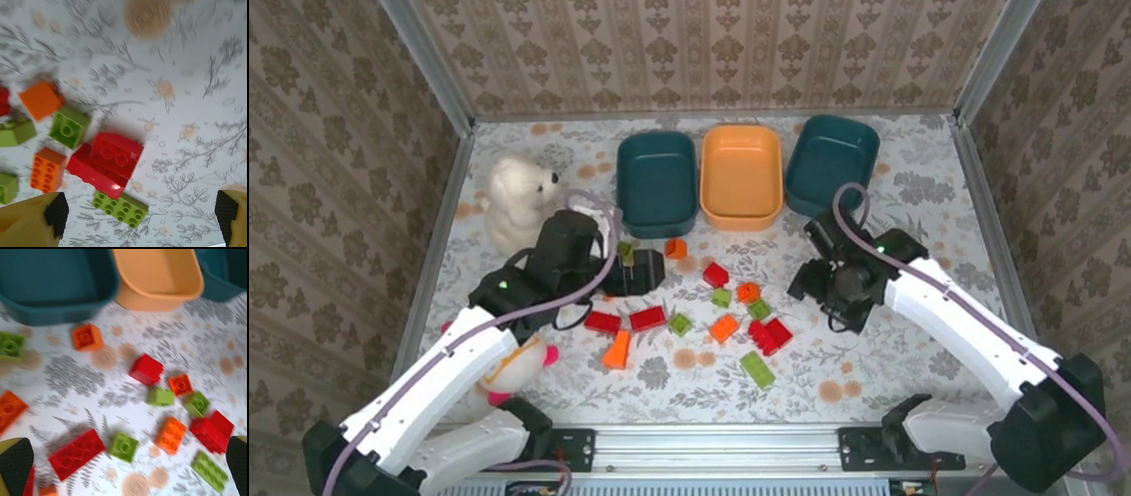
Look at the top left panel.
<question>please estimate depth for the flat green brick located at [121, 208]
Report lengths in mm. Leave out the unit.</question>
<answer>237</answer>
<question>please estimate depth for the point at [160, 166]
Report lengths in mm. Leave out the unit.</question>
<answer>214</answer>
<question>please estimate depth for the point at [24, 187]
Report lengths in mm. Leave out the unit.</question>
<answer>285</answer>
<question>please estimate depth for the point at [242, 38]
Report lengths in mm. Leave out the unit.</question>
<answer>155</answer>
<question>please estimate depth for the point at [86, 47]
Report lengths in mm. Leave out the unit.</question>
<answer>195</answer>
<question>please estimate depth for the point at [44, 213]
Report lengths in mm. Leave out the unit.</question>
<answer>75</answer>
